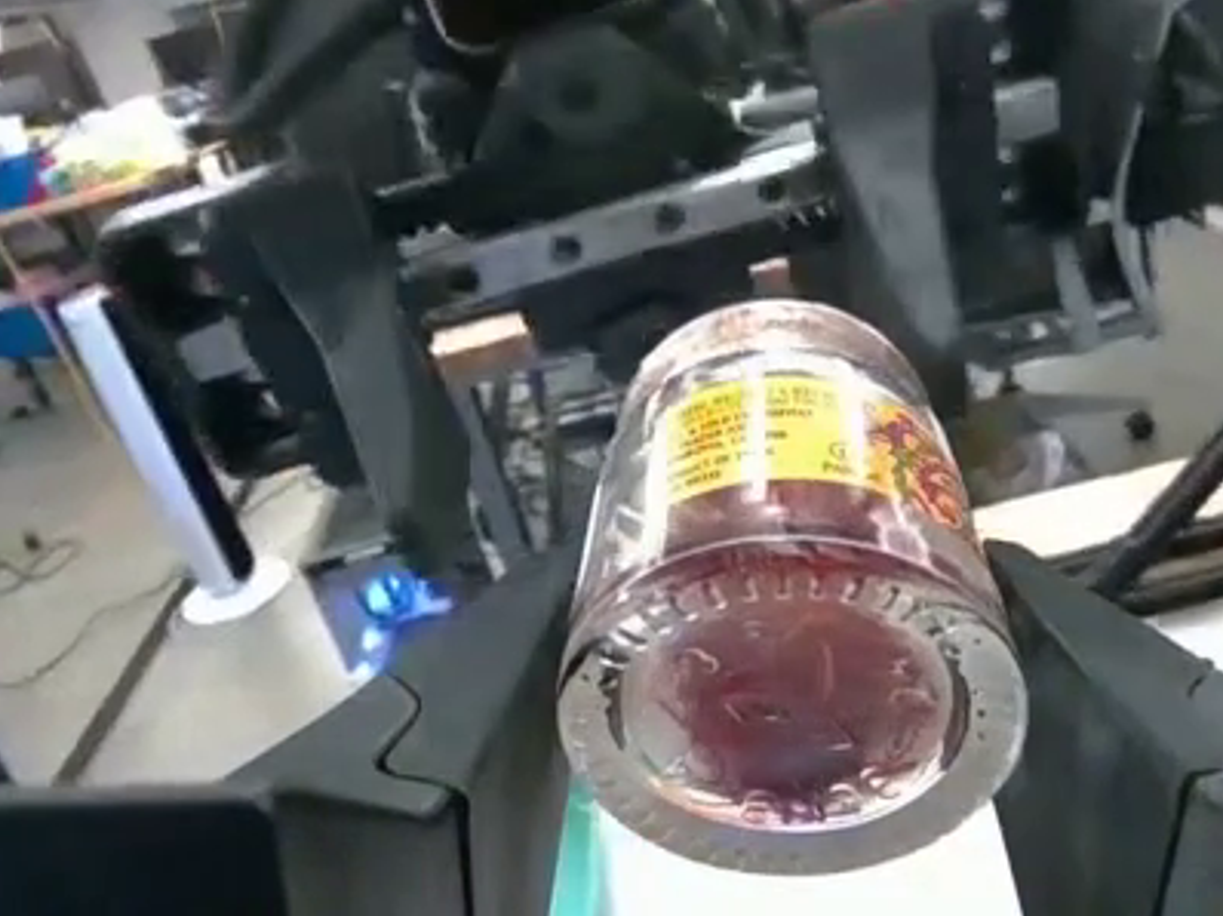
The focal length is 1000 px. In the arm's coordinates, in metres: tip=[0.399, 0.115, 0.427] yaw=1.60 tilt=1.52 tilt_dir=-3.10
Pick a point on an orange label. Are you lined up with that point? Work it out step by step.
Orange label: pixel (778, 428)
Where the gripper would land if lowered straight down: (765, 600)
Offset right in the picture ~ 0.007 m
Offset up in the picture ~ -0.006 m (as if seen from straight overhead; perspective puts the point's pixel above the landing spot)
Picture right, in the arm's axes = (cos(yaw), sin(yaw)) = (cos(1.60), sin(1.60)) = (-0.029, 1.000)
Picture up, in the arm's axes = (-sin(yaw), cos(yaw)) = (-1.000, -0.029)
Move = offset right * picture right + offset up * picture up = 0.007 * (-0.029, 1.000) + (-0.006) * (-1.000, -0.029) = (0.006, 0.007) m
New position = tip + move = (0.399, 0.115) + (0.006, 0.007) = (0.405, 0.122) m
Length of the move = sqrt(0.006**2 + 0.007**2) = 0.009 m
Lined up (within 0.02 m)? 0.009 < 0.02, so yes
